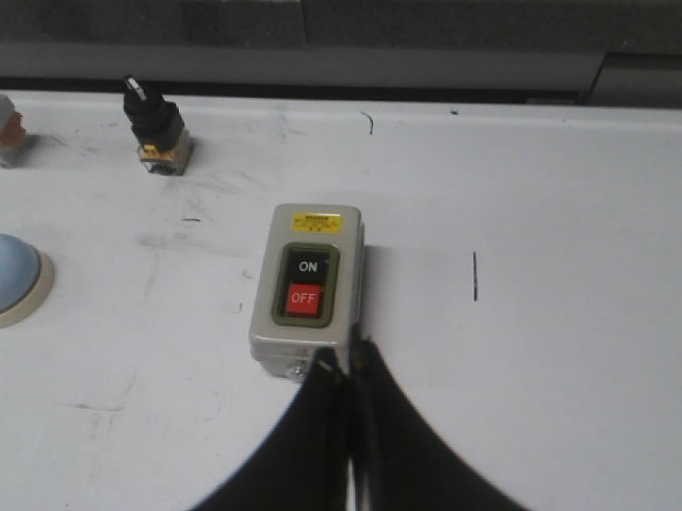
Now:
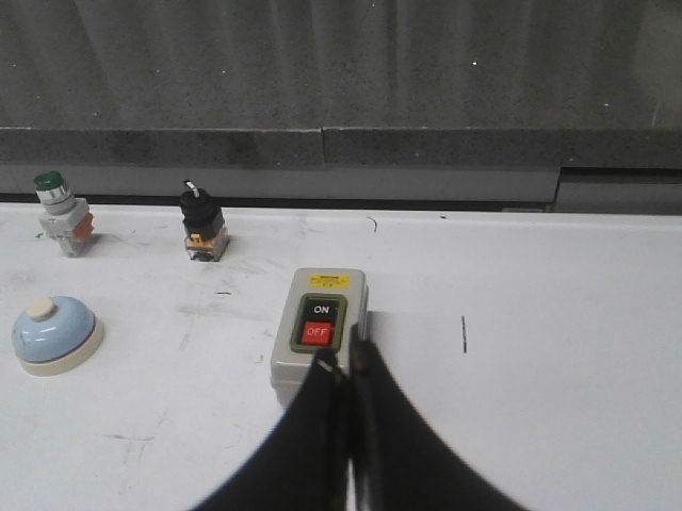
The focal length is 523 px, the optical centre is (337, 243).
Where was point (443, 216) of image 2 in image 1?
[454, 111]
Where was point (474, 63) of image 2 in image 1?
out of view
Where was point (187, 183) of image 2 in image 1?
[129, 80]
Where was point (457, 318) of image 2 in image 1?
[468, 255]
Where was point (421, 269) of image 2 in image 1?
[426, 186]
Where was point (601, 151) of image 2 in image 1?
[664, 34]
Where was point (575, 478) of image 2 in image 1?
[594, 458]
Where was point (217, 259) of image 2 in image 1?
[181, 172]
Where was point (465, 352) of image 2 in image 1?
[475, 300]
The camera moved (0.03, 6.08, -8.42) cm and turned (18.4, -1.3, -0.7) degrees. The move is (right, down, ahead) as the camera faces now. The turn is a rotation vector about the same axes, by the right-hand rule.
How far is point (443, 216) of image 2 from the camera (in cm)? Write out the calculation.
Match in image 1: (454, 111)
Lens distortion: small
Corrected for the turn = (454, 111) rotated by (-18.4, 1.3, 0.7) degrees = (464, 283)
Disparity in y = 283 − 216 = 67 px
Pixels from centre = 283 − 243 = 40 px
Depth = (focal length × move down − pixels from centre × move ahead) ÷ disparity = (523 × 6.08 − 40 × (-8.42)) ÷ 67 = (3179.84 − (-336.8)) ÷ 67 = 3516.64 ÷ 67 = 52.5 cm
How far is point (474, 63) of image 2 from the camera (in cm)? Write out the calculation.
Match in image 1: out of view, so can't triangulate
Depth by eye ≈ 60.2 cm
